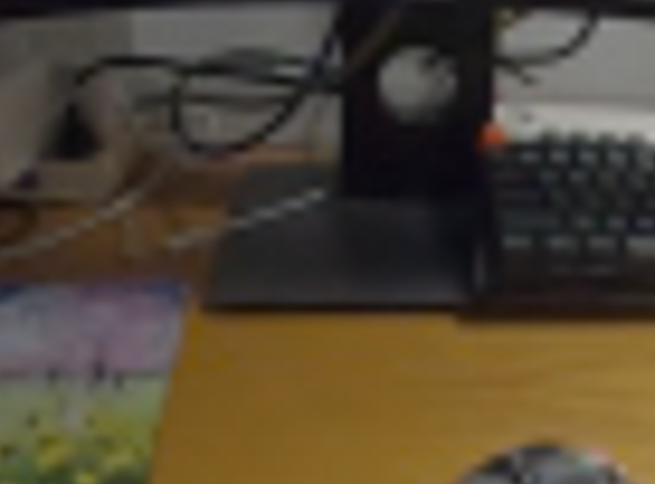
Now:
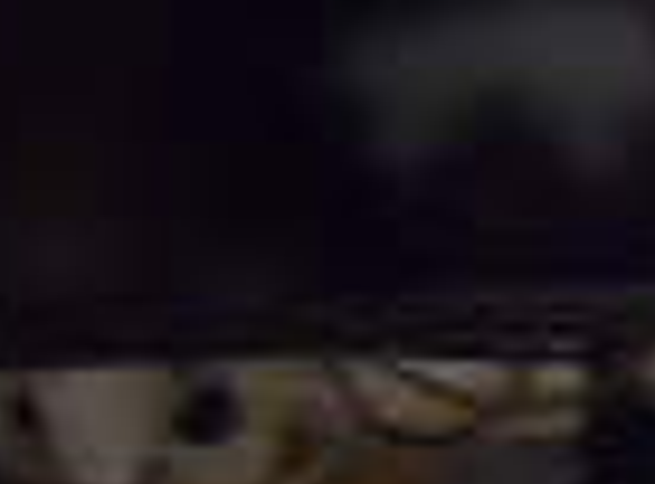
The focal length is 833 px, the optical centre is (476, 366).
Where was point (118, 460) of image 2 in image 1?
[10, 166]
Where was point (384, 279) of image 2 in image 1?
out of view
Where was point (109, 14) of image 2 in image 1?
out of view
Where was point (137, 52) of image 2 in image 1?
out of view
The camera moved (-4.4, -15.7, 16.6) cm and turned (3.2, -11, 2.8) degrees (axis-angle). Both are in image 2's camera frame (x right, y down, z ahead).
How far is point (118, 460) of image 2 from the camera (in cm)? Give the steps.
Same point in image 1: (10, 166)
Lens distortion: too large to triangulate
Estimated depth ≈ 42.6 cm
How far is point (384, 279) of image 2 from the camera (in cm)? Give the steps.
Same point in image 1: out of view, so can't triangulate
Estimated depth ≈ 24.6 cm
